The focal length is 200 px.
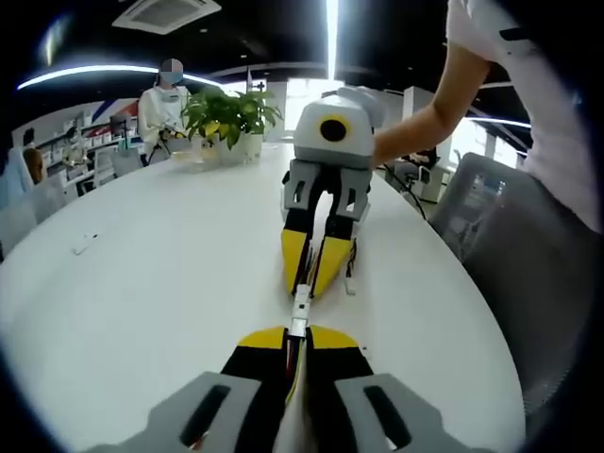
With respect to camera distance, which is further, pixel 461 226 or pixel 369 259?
pixel 461 226

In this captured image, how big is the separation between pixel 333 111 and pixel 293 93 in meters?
5.602

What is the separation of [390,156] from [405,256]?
163 mm

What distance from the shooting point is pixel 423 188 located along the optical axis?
293.5 centimetres

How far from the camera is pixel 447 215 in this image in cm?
29.9

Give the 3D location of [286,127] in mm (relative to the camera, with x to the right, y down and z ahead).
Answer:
(-398, -2818, 4783)

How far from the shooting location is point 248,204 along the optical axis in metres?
0.344

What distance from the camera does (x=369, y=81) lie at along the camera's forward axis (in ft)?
12.809

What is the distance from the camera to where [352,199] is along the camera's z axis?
177 millimetres

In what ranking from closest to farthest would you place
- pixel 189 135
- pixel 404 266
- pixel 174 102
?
pixel 404 266 → pixel 189 135 → pixel 174 102

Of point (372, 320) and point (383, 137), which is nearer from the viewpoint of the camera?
point (372, 320)

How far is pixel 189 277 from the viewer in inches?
6.75

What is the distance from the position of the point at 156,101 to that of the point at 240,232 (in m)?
1.405

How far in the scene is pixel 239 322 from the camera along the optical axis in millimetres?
137

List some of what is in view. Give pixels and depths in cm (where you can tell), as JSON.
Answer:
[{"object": "cable", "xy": [294, 373]}, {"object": "potted plant", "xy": [231, 117], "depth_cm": 55.3}, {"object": "white JST connector", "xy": [300, 306], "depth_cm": 13.5}, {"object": "white counter", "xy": [142, 283], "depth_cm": 15.2}]

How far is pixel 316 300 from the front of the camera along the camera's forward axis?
0.163 metres

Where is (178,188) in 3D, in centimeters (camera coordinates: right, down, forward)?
(-31.5, -11.6, 43.4)

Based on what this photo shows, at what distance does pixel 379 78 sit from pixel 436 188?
10.929ft
